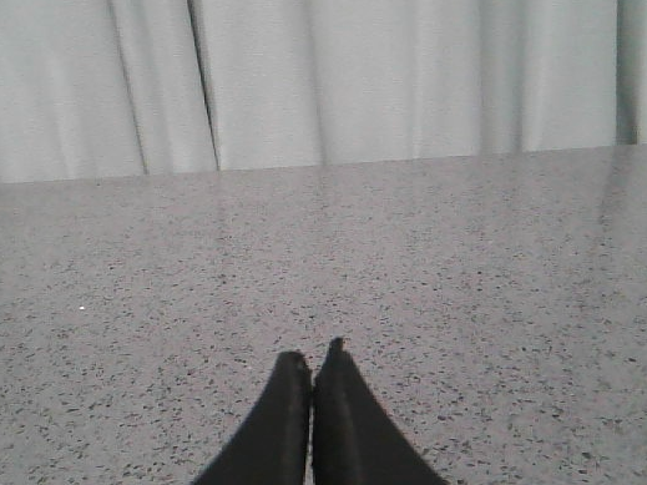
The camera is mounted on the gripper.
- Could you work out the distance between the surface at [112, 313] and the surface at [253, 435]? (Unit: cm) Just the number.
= 28.9
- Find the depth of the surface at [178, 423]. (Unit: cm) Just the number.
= 26.0
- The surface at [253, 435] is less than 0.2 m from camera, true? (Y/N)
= Y
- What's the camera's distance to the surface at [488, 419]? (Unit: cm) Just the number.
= 25.2
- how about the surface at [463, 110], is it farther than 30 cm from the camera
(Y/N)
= Y
